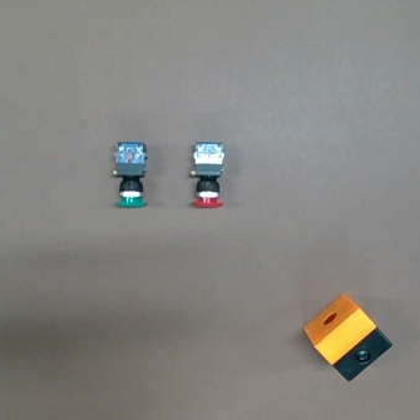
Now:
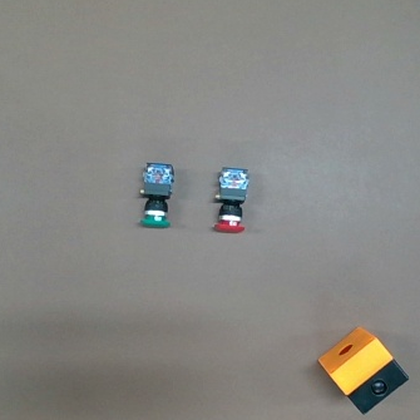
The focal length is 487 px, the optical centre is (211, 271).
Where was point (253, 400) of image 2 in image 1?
[242, 371]
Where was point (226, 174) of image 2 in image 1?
[200, 149]
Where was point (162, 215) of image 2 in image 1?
[137, 195]
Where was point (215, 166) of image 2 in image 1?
[188, 139]
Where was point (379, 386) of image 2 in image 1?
[363, 354]
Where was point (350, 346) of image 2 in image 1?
[334, 315]
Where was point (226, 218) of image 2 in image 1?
[203, 195]
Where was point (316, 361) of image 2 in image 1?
[301, 330]
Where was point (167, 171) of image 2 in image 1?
[139, 149]
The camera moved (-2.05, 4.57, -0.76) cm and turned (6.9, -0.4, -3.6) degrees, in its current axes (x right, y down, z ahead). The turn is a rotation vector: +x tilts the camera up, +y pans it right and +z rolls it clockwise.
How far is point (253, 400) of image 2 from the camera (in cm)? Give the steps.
Same point in image 1: (242, 371)
Lens distortion: small
Without the rotation = (242, 371) rotated by (-6.9, 0.4, 3.6) degrees = (238, 436)
Shift in y = 436 − 400 = 36 px
Pixels from centre = 436 − 271 = 165 px
Depth = (focal length × move down − pixels from centre × move ahead) ÷ shift = (487 × 4.57 − 165 × (-0.76)) ÷ 36 = (2225.59 − (-125.4)) ÷ 36 = 2350.99 ÷ 36 = 65.3 cm
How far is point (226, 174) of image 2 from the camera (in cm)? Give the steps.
Same point in image 1: (200, 149)
Lens distortion: small
Without the rotation = (200, 149) rotated by (-6.9, 0.4, 3.6) degrees = (209, 209)
Shift in y = 209 − 174 = 35 px
Pixels from centre = 209 − 271 = -62 px
Depth = (focal length × move down − pixels from centre × move ahead) ÷ shift = (487 × 4.57 − (-62) × (-0.76)) ÷ 35 = (2225.59 − 47.12) ÷ 35 = 2178.47 ÷ 35 = 62.2 cm
